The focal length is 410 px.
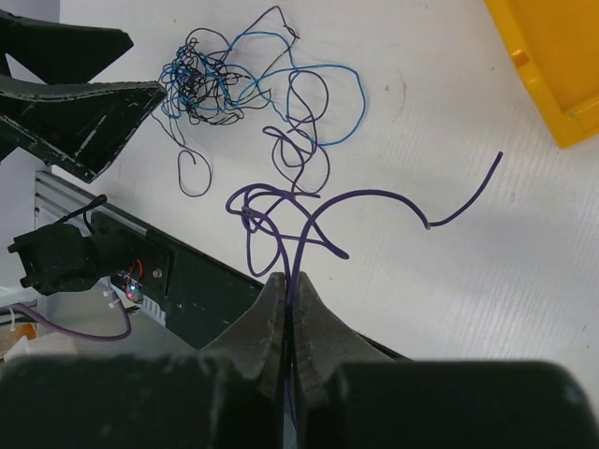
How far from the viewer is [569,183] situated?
0.975ft

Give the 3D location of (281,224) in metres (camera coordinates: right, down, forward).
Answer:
(-0.022, 0.000, 0.444)

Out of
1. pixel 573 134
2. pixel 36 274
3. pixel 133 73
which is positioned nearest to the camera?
pixel 573 134

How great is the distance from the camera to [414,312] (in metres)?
0.374

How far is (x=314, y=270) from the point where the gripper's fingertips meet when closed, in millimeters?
282

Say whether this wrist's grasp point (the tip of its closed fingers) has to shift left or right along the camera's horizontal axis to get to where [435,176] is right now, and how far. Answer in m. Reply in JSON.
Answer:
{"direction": "right", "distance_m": 0.122}

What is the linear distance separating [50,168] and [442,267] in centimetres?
71.6

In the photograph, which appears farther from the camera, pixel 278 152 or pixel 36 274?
pixel 36 274

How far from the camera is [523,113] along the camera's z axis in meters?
0.308

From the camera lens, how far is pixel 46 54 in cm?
31.1

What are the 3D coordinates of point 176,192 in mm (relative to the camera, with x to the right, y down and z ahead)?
(-166, -44, 534)

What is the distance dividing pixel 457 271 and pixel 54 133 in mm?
323

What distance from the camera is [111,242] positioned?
574 mm

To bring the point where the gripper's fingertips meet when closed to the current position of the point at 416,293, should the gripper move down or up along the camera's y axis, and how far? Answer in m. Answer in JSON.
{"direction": "down", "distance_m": 0.045}

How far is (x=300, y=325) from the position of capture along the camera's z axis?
0.092 metres

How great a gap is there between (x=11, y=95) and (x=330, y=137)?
0.263 metres

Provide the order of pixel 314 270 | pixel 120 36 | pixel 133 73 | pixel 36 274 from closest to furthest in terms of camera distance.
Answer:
pixel 120 36 < pixel 314 270 < pixel 36 274 < pixel 133 73

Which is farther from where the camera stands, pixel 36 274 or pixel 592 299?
pixel 36 274

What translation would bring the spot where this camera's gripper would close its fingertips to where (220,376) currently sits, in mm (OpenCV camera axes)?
(0, -6, -118)

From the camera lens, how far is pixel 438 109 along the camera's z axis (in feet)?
1.119

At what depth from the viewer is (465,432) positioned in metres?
0.028

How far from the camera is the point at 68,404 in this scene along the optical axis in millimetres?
29

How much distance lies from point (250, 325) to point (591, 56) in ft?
1.041

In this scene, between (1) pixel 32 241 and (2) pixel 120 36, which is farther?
(1) pixel 32 241

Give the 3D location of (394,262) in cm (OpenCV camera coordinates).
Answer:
(8.7, 3.5, 37.9)

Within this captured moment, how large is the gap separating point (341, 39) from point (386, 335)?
11.25 inches

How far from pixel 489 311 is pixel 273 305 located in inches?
11.44
